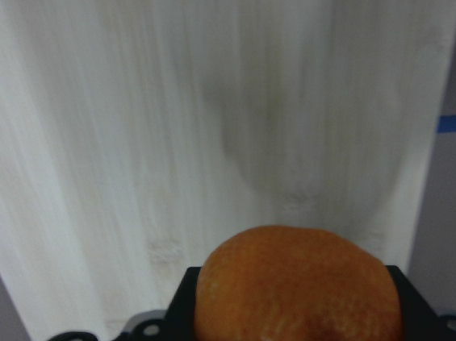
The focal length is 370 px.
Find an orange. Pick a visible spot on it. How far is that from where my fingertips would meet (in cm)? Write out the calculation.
Where the fingertips would meet: at (289, 282), depth ≈ 16.0 cm
Orange: at (277, 282), depth ≈ 11.5 cm
Ahead = object depth - fingertip depth = 11.5 - 16.0 = -4.5 cm
Right of the fingertips ≈ -0.7 cm
Down from the fingertips ≈ -1.7 cm
Straight-line distance = √(ahead² + right² + down²) = √((-4.5)² + (-0.7)² + (-1.7)²) = 4.9 cm
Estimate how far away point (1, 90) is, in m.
0.17
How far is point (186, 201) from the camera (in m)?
0.21
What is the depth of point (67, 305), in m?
0.24
